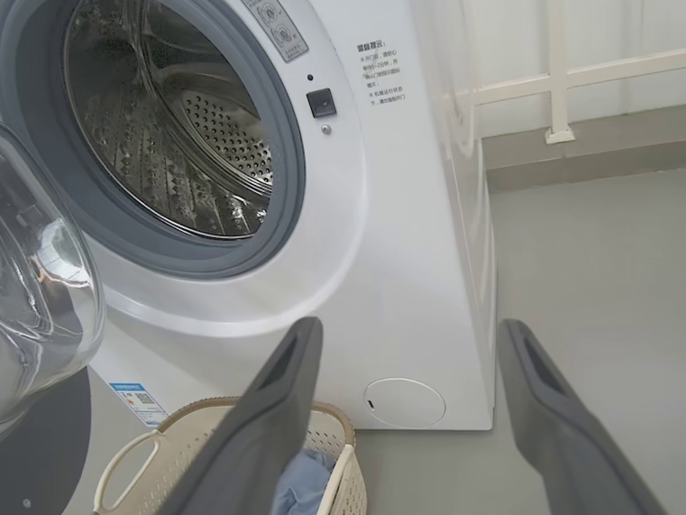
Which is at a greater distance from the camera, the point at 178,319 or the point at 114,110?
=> point at 114,110
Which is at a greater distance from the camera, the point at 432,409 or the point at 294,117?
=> point at 432,409
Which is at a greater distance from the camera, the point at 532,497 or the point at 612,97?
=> point at 612,97
